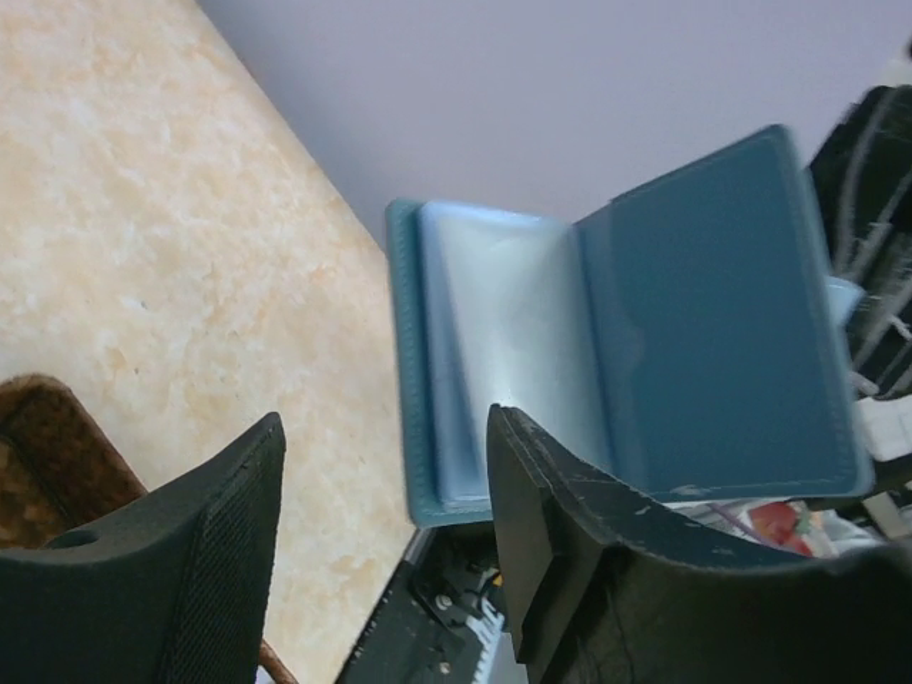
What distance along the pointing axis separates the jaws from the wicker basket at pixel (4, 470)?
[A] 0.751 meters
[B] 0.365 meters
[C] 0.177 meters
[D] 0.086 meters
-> D
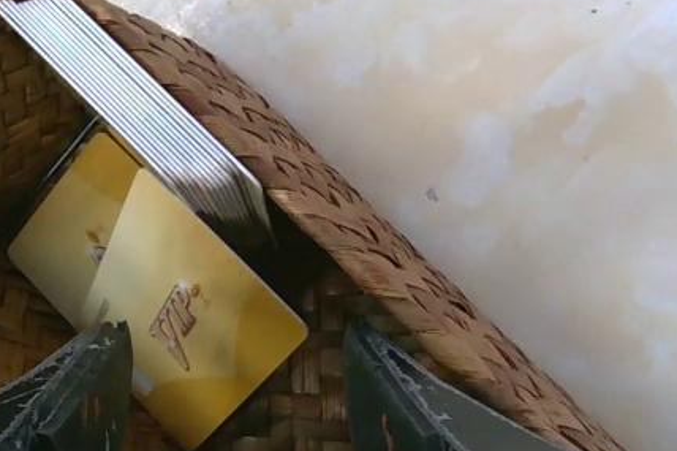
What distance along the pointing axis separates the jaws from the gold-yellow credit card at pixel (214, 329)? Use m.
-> 0.016 meters
